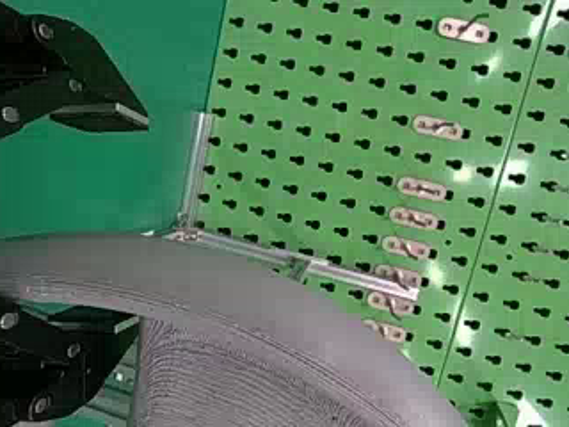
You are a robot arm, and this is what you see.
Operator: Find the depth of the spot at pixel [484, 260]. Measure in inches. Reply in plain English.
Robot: The spot at pixel [484, 260] has a depth from the camera of 23.5in.
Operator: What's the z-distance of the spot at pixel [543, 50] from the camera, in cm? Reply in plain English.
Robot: The spot at pixel [543, 50] sits 54.8cm from the camera.
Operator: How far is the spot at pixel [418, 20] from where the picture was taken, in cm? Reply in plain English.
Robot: Along the camera's viewing axis, the spot at pixel [418, 20] is 57.9cm out.
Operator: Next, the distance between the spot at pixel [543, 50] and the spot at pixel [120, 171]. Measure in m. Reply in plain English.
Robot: The spot at pixel [543, 50] and the spot at pixel [120, 171] sit about 0.626m from each other.
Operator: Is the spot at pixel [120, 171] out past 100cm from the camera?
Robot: no
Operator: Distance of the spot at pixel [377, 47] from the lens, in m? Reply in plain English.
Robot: In camera coordinates, the spot at pixel [377, 47] has a depth of 0.595m.
